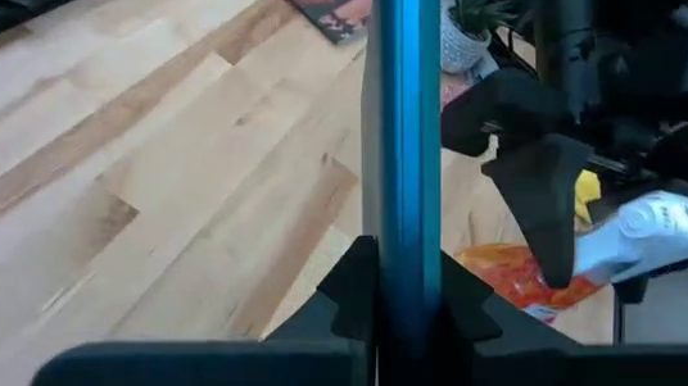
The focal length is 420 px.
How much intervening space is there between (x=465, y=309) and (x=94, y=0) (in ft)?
1.71

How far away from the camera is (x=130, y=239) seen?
34.7cm

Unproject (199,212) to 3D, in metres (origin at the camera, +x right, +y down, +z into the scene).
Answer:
(-0.131, 0.017, 0.382)

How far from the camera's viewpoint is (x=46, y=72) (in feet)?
1.25

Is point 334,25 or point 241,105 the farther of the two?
point 334,25

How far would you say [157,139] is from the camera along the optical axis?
1.307 ft

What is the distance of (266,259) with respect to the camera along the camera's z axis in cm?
38.8

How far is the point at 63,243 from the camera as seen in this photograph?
12.80 inches

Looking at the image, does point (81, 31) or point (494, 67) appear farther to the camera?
point (494, 67)

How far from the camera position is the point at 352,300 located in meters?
0.07

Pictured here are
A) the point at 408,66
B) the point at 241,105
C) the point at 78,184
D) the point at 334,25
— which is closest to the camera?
the point at 408,66

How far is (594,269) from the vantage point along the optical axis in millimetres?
222

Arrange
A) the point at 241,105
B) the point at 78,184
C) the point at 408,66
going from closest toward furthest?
the point at 408,66
the point at 78,184
the point at 241,105

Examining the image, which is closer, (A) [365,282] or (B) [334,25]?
(A) [365,282]

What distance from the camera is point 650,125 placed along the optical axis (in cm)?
23.7

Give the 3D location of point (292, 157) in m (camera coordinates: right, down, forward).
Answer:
(-0.056, -0.039, 0.454)

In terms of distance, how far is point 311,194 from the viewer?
17.45 inches

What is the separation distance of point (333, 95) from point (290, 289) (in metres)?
0.26

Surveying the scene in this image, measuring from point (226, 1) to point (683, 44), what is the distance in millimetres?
488

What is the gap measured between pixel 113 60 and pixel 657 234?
1.538ft

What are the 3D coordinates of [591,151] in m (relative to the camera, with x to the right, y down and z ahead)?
(0.134, -0.022, 0.221)

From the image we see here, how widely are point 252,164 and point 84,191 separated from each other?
5.86 inches

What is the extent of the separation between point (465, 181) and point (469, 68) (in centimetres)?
22.7
